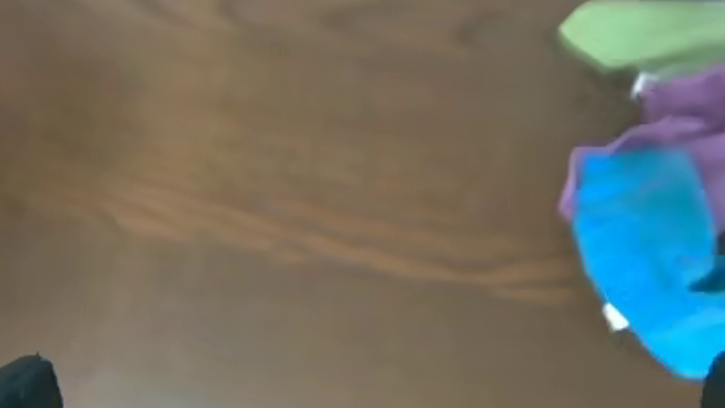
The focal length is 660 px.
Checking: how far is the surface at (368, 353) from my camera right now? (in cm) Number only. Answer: 54.4
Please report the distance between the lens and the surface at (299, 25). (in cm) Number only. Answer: 64.9
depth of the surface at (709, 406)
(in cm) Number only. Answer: 9.6
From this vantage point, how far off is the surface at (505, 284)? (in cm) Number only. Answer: 56.3
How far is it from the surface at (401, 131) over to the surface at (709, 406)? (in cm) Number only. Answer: 52.4
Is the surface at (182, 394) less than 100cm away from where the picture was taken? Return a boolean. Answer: true
